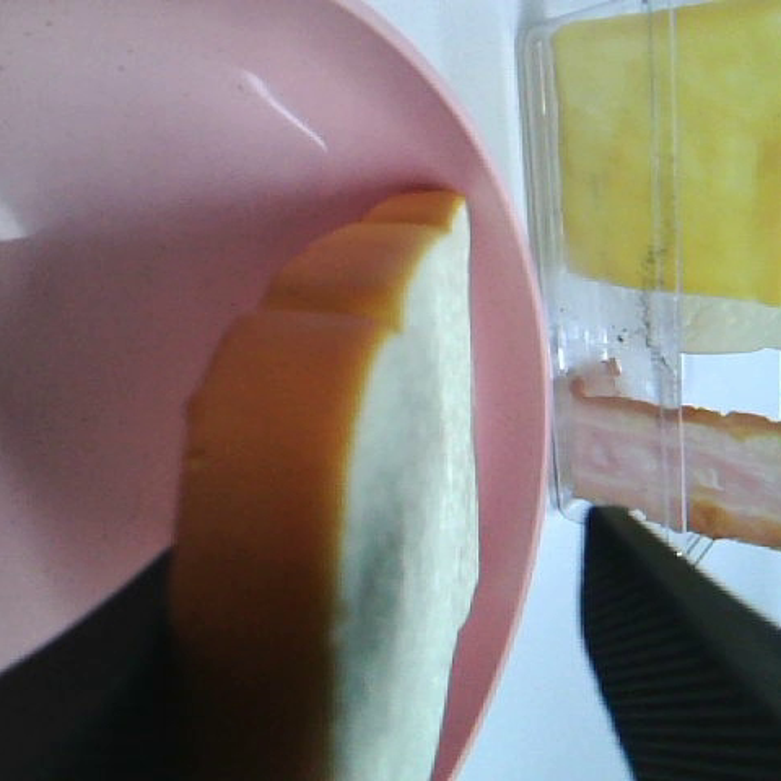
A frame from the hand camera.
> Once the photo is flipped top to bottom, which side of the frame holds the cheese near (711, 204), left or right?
Right.
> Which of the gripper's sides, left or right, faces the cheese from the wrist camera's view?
Right.
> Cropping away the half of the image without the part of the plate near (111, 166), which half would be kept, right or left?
Left.
